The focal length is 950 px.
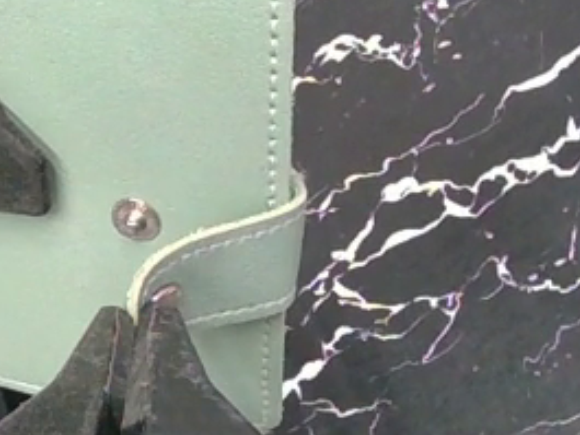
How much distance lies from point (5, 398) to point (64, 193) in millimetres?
470

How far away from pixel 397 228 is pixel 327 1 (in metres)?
0.166

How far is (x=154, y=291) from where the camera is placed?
0.161 metres

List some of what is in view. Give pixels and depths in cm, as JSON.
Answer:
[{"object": "sage-green fold-over card holder", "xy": [88, 95], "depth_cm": 14.9}]

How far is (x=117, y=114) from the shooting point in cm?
15.0

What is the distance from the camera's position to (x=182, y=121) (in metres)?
0.149

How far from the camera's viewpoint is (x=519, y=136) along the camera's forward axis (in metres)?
0.523

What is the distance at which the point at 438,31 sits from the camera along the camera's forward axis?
0.566m

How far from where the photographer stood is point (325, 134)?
0.570m

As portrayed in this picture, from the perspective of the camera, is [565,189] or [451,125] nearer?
[565,189]

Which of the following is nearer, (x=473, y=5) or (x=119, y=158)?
(x=119, y=158)

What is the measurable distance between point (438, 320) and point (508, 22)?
176 millimetres

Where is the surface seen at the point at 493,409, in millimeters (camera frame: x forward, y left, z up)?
(475, -97, -94)

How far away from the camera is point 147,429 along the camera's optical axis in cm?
9.0

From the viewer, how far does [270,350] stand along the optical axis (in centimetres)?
17.8

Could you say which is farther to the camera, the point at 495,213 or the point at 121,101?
the point at 495,213

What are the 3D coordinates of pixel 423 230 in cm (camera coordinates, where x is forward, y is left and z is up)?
(52.4, -7.0, -0.7)

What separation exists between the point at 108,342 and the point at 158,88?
0.145ft
